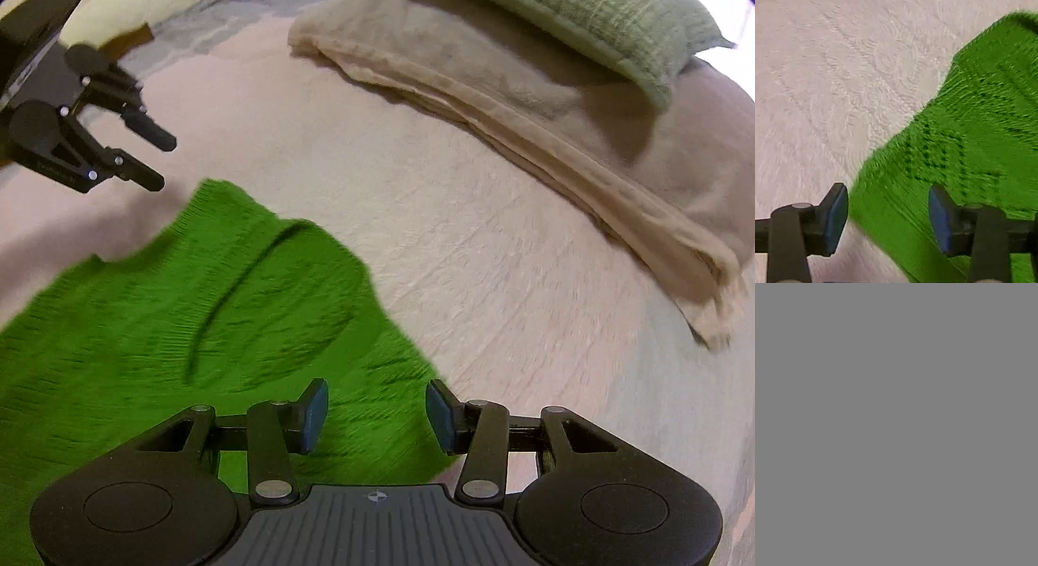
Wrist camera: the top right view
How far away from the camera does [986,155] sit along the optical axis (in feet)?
0.65

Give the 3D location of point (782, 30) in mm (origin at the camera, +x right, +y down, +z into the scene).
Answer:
(-113, -108, 311)

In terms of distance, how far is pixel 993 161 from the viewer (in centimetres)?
19.6

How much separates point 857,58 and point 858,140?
7.6 cm

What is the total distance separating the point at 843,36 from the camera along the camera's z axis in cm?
30.2

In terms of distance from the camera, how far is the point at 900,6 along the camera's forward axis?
30.7cm

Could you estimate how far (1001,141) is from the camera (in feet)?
0.66

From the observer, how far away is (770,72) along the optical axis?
0.29m

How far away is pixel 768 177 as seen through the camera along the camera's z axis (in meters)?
0.26

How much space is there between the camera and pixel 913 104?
26.6cm

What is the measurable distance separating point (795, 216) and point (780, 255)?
0.02 meters

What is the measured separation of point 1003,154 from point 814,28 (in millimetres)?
214

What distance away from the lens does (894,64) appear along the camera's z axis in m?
0.28

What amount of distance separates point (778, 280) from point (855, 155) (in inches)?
7.56

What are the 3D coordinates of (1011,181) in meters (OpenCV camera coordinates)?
(0.066, 0.024, 0.190)

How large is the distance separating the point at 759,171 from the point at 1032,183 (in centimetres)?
20.3

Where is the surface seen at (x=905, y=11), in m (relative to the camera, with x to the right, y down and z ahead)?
(0.008, -0.121, 0.303)
